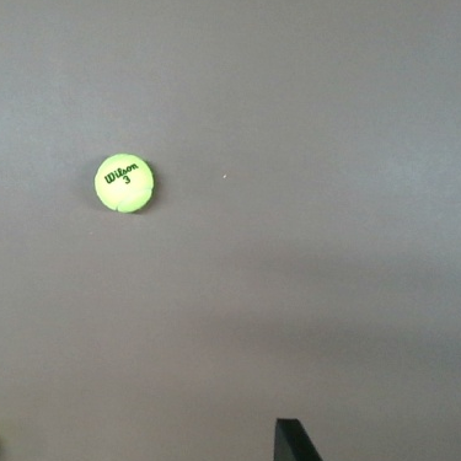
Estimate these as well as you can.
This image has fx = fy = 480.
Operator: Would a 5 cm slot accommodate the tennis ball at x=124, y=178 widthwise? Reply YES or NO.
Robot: NO
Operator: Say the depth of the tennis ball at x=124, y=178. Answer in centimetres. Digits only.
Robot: 54.1
